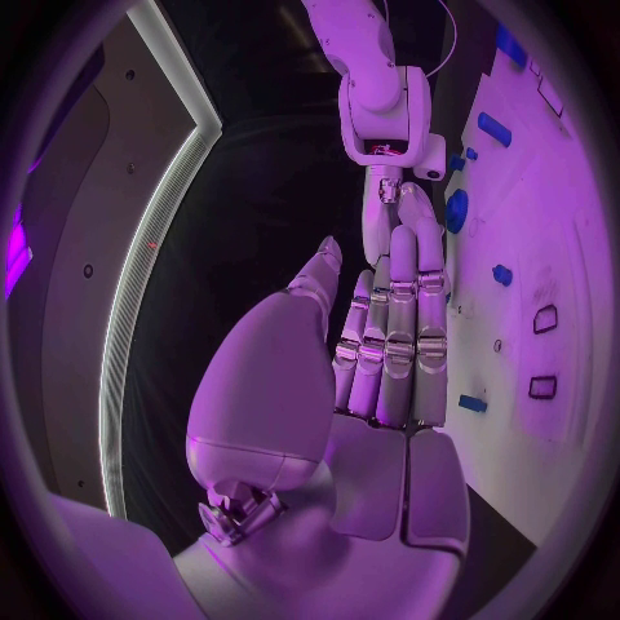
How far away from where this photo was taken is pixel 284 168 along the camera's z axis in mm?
791

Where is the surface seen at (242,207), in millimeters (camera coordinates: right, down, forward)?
(-370, -430, 813)

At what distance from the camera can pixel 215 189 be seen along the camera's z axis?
3.002 feet

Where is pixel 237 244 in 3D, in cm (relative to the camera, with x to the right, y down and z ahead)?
(-36.4, -25.1, 77.2)

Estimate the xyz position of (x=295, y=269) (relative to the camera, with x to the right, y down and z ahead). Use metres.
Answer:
(-0.072, -0.129, 0.676)

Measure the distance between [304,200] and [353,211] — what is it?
0.728 ft

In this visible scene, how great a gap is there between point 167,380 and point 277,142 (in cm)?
125.5

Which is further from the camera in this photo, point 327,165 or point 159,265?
point 159,265

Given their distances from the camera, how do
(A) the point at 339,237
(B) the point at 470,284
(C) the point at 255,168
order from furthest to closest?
(C) the point at 255,168 → (A) the point at 339,237 → (B) the point at 470,284

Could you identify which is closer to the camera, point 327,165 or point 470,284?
point 470,284

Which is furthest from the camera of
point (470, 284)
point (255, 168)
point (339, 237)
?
point (255, 168)

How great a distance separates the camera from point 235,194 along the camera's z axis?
848mm

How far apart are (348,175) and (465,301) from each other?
701mm

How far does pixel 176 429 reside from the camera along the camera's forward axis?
0.671 meters

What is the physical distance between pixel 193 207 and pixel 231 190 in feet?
1.148

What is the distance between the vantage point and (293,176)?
0.765 metres

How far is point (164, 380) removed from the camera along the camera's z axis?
0.751 metres

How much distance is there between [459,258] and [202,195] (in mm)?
1333

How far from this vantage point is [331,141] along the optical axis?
75.2 centimetres

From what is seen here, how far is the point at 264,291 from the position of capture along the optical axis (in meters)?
0.691

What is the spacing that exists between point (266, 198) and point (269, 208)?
62mm

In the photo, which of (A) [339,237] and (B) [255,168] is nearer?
(A) [339,237]

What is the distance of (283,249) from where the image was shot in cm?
70.3
